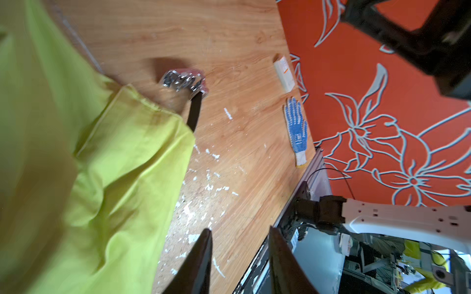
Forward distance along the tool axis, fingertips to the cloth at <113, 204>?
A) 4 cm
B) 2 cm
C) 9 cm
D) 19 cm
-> A
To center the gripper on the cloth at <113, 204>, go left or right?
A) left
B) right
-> A
